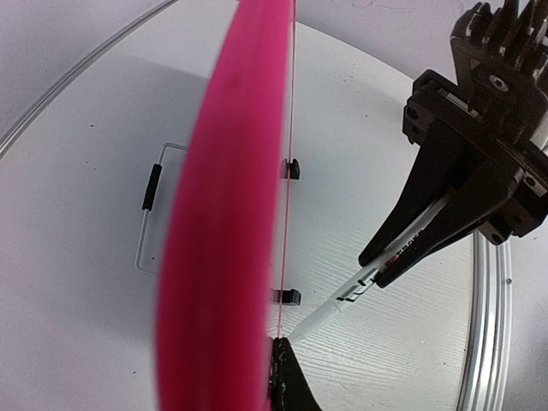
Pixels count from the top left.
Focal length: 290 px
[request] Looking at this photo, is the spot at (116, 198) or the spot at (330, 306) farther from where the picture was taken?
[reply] spot at (116, 198)
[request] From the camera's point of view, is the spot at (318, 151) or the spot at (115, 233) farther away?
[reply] spot at (318, 151)
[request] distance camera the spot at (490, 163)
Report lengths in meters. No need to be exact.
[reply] 0.11
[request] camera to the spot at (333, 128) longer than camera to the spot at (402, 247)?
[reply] yes
